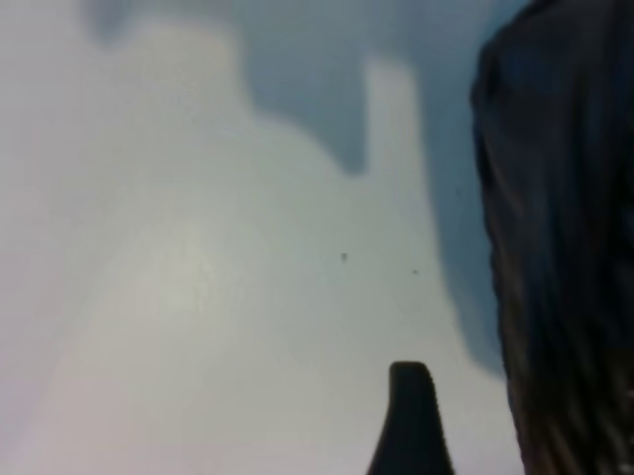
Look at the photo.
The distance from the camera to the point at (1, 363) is 19.2 cm.
